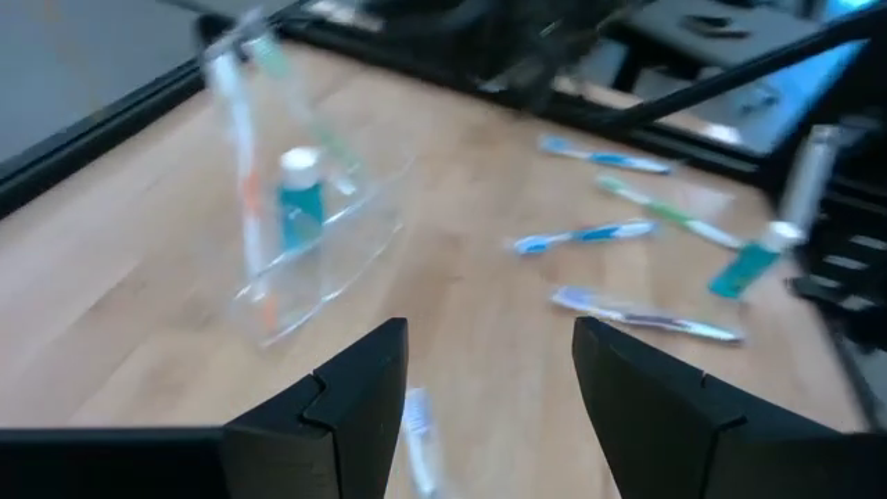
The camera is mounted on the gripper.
(1) Is the cup seen at (x=298, y=264) positioned less than 10 cm from the arm's fingertips? (Y/N)
Solution: N
